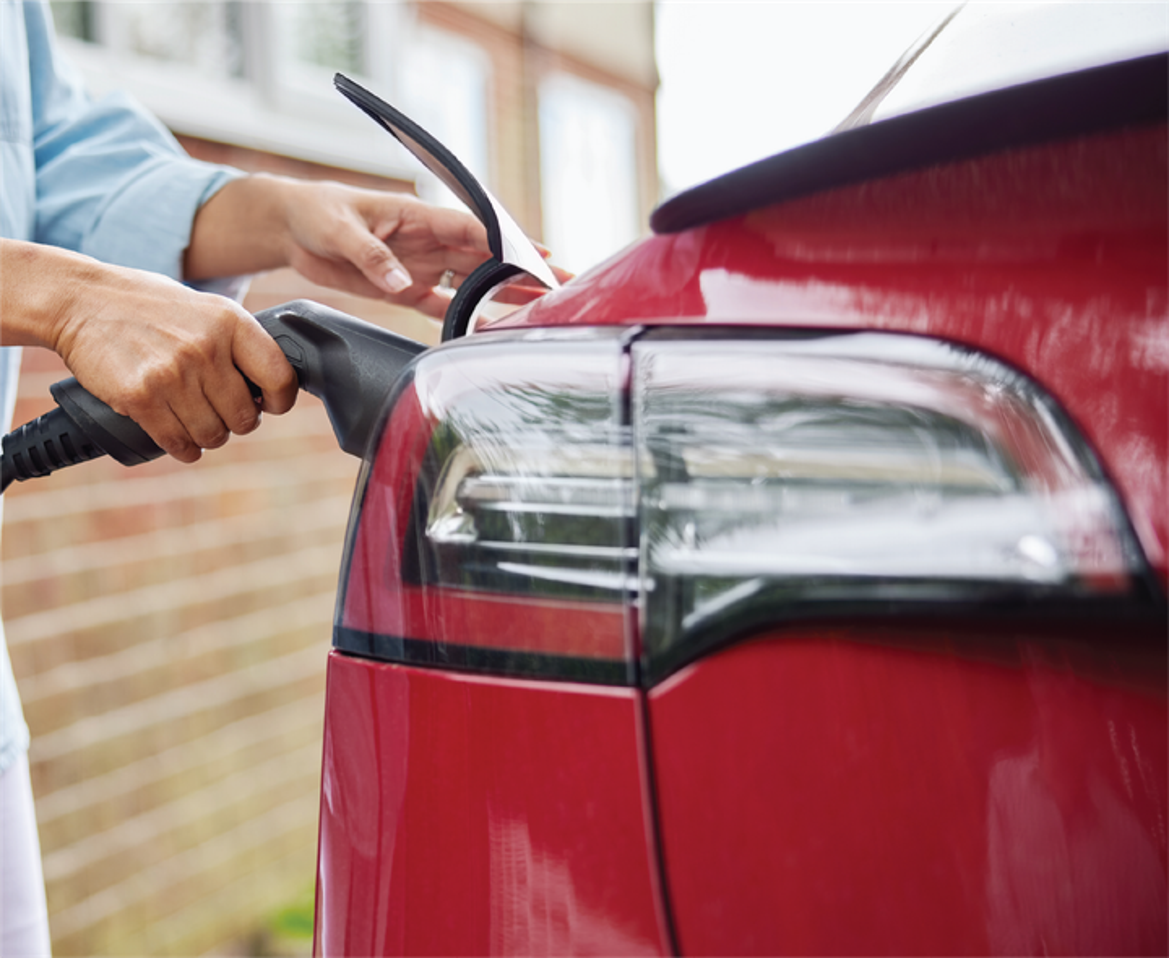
How far is the red taillight lens from where the picture was taken?

0.720 m

